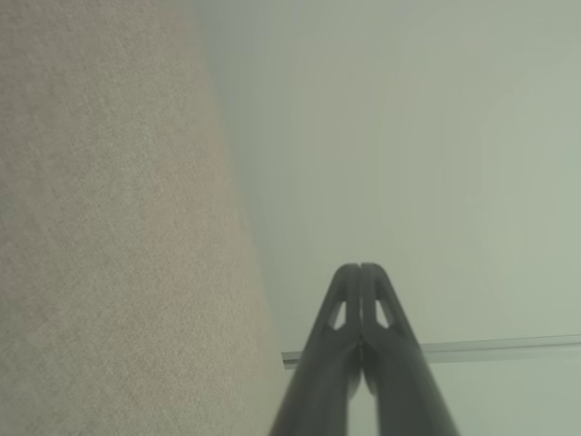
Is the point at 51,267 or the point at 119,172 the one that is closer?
the point at 51,267

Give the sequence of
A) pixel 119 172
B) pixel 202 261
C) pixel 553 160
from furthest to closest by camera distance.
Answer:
pixel 553 160, pixel 202 261, pixel 119 172

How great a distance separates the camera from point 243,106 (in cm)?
73.8

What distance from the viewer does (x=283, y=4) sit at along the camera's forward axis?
26.05 inches

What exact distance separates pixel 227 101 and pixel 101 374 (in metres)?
0.596

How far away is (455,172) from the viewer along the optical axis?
28.37 inches

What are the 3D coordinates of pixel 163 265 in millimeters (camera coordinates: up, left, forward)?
(-31, 78, 272)

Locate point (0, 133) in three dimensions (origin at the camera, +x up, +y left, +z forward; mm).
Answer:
(31, 107, 173)

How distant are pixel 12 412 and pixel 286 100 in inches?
24.83

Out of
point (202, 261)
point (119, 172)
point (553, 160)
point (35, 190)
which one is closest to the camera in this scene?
point (35, 190)

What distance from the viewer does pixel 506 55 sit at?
624mm

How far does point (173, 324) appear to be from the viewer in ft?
0.902

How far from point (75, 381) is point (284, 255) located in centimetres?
66.8

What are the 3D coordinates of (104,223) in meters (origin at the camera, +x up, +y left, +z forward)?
(-0.003, 0.092, 0.224)

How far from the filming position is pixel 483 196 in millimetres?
729

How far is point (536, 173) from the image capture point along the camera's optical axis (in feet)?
2.261

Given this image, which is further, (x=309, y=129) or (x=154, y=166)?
(x=309, y=129)

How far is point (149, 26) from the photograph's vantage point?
0.983 ft

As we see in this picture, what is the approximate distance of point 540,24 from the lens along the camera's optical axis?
59.3cm

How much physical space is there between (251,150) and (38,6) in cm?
57.3

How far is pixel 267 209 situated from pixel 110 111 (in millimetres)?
578

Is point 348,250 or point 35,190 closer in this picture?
point 35,190

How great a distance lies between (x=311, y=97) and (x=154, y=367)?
56.2cm
